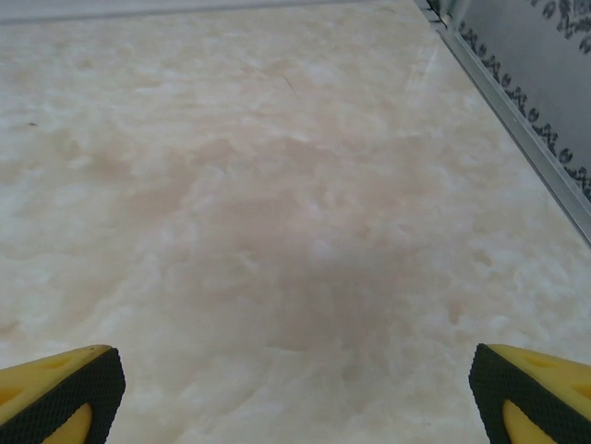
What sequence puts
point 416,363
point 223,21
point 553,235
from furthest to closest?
point 223,21, point 553,235, point 416,363

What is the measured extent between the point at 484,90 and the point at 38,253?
1.341 feet

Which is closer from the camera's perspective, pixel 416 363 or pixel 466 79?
pixel 416 363

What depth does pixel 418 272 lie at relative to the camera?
24.0 centimetres

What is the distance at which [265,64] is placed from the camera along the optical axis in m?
0.359

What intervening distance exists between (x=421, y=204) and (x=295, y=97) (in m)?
0.152

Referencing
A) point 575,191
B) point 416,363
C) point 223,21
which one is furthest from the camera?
point 223,21

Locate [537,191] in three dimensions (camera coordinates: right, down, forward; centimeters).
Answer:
(19.0, -2.7, 28.2)

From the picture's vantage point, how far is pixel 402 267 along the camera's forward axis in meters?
0.241

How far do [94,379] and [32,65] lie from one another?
0.386 meters

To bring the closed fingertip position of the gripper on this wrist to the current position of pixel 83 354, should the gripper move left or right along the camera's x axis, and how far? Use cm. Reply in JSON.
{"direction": "left", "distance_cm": 5.0}

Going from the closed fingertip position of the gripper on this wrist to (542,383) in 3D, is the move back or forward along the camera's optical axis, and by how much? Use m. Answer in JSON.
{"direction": "back", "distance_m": 0.025}

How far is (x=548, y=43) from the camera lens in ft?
1.119

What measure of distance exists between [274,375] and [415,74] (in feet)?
1.015

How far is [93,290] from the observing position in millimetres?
225

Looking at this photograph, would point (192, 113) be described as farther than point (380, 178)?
Yes

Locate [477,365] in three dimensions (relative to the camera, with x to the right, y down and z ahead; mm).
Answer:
(46, 35, 91)

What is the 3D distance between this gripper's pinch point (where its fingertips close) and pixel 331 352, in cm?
12.5

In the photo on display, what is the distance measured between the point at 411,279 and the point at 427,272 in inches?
0.50

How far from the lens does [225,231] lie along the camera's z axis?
252 mm

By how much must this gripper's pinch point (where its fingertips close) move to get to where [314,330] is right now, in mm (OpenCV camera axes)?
(11, 27, 124)

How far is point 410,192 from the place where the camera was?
277 mm

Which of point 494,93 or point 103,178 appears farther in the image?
point 494,93

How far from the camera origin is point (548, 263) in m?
0.247

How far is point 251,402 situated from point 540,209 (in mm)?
247

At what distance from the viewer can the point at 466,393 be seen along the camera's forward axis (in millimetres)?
200

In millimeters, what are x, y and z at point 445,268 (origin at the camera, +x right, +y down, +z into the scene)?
(100, 28, 242)
